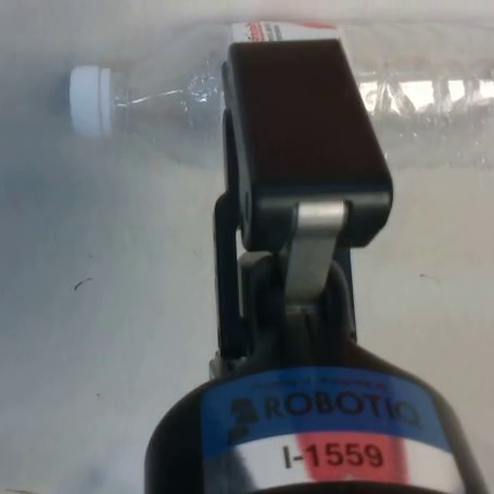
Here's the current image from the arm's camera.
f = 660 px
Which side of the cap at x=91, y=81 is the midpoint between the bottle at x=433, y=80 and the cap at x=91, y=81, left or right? right
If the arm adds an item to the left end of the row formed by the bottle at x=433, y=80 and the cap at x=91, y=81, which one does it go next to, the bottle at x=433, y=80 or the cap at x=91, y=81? the cap
